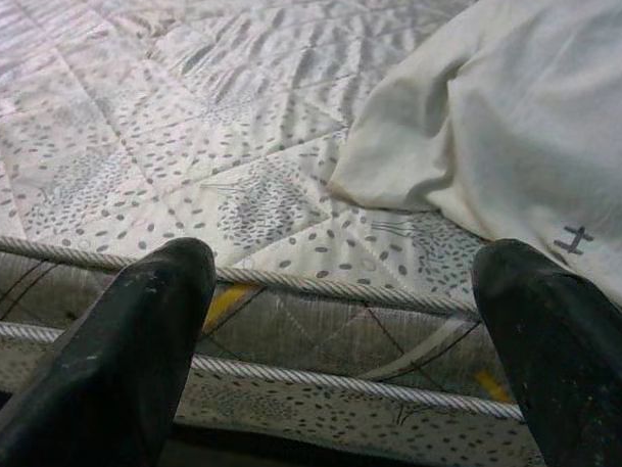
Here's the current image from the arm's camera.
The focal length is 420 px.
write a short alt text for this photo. two dark gripper fingers reach toward a patterned mattress with a pale cloth lying on it.
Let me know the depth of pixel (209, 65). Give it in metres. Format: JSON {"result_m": 0.511}
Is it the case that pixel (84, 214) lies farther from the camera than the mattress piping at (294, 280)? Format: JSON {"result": true}
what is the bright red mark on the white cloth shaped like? the mark on the cloth is dark grey rather than red, and it looks like a letter h or a sideways i.
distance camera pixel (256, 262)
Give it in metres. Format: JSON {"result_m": 0.284}
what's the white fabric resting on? a mattress with a speckled pattern
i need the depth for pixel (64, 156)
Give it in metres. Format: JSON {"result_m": 0.370}
